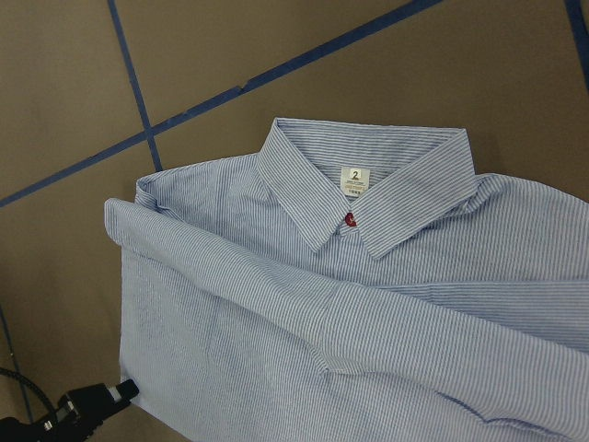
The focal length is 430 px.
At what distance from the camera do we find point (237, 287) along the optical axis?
368 mm

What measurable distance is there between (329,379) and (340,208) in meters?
0.16

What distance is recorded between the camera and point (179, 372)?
17.90 inches

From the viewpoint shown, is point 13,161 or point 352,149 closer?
point 352,149

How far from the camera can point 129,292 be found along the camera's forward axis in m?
0.48

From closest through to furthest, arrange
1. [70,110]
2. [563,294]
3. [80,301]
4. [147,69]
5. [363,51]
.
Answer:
[563,294], [363,51], [147,69], [70,110], [80,301]

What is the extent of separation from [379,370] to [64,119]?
45.7cm

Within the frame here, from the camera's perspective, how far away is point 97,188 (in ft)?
1.65

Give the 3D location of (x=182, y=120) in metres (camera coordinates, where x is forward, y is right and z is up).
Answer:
(0.435, -0.116, 0.102)

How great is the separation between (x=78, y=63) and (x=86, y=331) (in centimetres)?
33.0

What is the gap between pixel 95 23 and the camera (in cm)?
47.2

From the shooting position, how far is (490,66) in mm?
305

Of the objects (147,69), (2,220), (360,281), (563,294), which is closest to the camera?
(563,294)

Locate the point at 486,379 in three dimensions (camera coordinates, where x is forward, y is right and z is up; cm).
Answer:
(29.1, 13.1, -11.0)

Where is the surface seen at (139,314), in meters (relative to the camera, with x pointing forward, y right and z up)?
(0.475, -0.174, -0.106)

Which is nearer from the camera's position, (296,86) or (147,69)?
(296,86)

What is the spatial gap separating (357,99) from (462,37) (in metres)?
0.09

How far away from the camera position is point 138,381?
1.600 ft

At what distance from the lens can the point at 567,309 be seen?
30.0 cm

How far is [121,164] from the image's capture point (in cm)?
48.1

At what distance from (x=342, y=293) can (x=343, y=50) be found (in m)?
0.20

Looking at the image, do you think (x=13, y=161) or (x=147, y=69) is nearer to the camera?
(x=147, y=69)

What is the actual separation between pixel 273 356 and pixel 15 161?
442 mm
